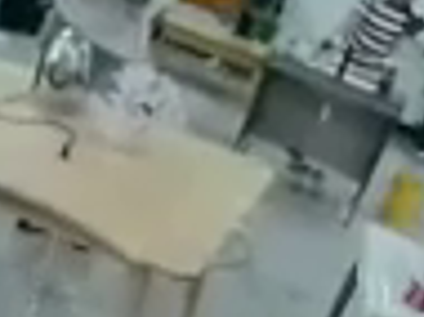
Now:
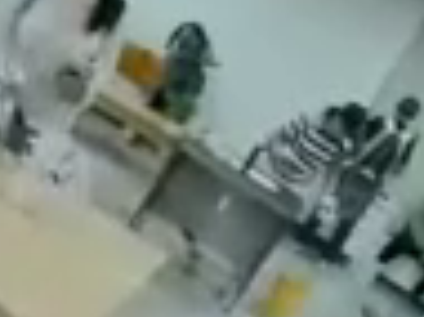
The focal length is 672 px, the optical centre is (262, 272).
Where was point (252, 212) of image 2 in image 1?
[355, 117]
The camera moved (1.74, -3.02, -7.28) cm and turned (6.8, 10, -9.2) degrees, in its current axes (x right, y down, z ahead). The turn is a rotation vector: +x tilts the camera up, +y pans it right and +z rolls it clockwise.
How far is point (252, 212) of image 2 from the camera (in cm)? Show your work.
In image 1: (355, 117)
Lens distortion: small
Corrected for the turn = (355, 117) rotated by (-6.8, -10, 9.2) degrees = (253, 207)
Parallax in y = 207 - 212 = -5 px, too small to triangulate
Depth by eye ≈ 383.0 cm
